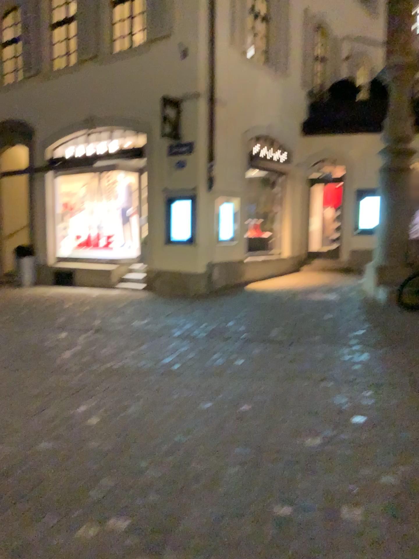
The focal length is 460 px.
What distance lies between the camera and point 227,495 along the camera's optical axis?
2287mm

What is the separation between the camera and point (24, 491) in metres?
2.34

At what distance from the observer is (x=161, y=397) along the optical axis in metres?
3.73

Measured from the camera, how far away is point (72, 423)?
10.4 ft

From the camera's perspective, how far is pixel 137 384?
410cm

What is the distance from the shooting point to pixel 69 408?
347 cm

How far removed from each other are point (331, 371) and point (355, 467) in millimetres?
1886

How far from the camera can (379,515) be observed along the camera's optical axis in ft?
7.00

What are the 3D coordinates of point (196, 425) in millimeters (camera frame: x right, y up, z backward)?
(-83, -1030, -3139)

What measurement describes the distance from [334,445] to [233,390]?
1.21 m

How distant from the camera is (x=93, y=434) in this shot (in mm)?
2998

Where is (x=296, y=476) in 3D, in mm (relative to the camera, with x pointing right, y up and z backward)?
(470, -1080, -2475)

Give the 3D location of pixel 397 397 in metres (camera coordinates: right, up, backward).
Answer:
(1.49, -0.98, -3.67)

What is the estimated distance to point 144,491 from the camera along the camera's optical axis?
2.32m

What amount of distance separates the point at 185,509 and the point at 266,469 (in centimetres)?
56
